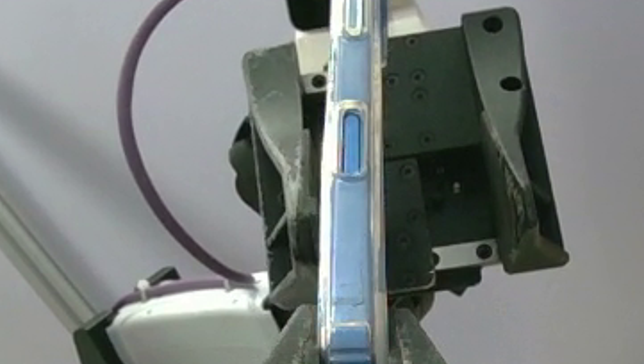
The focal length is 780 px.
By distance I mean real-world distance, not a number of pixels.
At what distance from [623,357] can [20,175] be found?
25.63 inches

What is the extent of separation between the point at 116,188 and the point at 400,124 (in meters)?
0.584

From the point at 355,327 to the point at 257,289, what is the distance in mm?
365

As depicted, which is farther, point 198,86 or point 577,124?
point 198,86

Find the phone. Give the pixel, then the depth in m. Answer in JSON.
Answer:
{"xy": [350, 159], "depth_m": 0.137}

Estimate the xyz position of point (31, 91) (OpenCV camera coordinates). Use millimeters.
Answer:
(-301, -92, 831)

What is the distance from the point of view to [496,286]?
2.474ft

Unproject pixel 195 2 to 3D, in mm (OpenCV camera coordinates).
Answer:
(-125, -176, 794)

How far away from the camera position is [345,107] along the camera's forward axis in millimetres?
145

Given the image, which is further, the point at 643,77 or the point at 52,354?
the point at 52,354

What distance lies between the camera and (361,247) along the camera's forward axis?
0.125 meters

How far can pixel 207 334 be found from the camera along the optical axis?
19.68 inches

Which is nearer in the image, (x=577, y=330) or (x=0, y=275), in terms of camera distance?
(x=577, y=330)

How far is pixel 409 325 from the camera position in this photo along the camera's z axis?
129mm

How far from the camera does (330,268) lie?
0.123 m

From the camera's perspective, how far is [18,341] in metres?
0.916

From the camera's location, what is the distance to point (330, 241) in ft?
0.413

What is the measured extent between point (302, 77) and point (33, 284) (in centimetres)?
62.7
